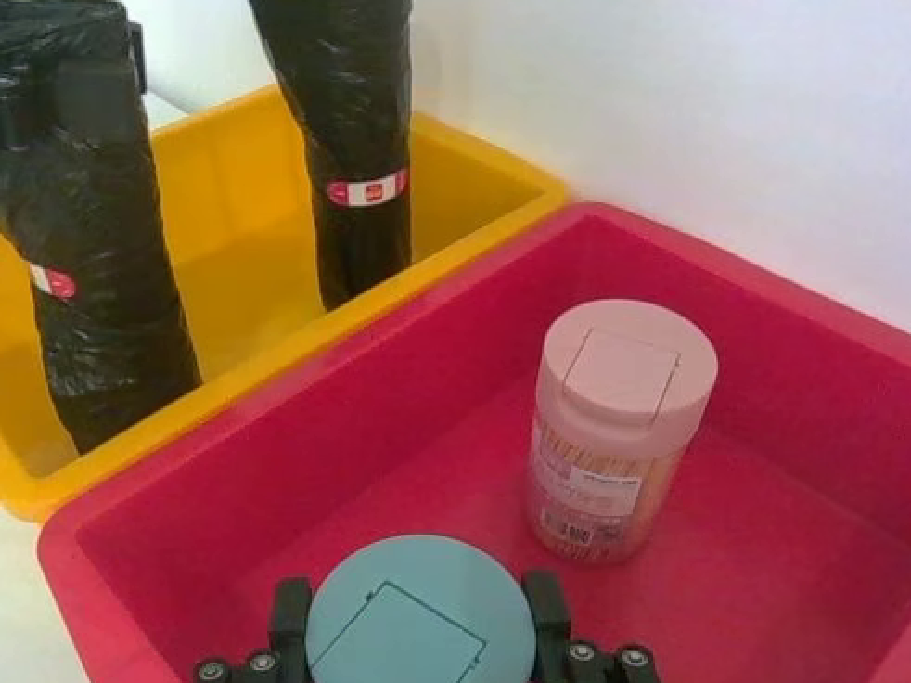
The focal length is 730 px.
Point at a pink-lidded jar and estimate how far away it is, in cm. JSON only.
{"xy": [616, 424], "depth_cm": 20.0}
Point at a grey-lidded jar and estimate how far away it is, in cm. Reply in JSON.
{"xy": [416, 641], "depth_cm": 14.4}
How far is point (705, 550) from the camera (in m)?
0.26
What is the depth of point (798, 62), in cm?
22.0
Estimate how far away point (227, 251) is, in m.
0.39
